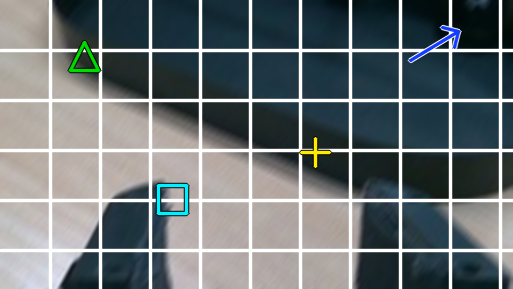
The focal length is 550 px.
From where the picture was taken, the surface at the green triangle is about 30.2 centimeters away.
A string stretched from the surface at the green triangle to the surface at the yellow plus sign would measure 14.4 centimeters.
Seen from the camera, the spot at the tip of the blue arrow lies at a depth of 32.5 centimeters.
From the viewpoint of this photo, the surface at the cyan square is 24.0 centimeters away.
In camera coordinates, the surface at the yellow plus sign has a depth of 24.4 centimeters.
